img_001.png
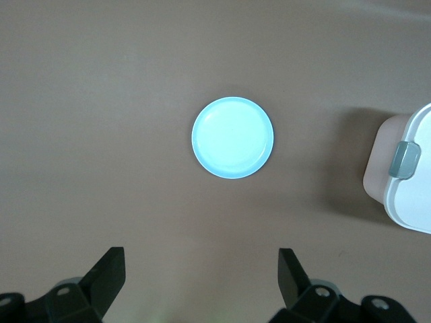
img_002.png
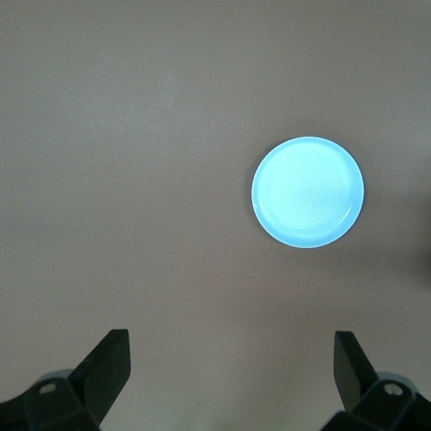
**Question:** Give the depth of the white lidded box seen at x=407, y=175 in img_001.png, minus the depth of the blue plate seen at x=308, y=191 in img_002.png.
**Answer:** -0.133 m.

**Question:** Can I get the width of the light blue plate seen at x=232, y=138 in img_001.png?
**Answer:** About 0.186 m.

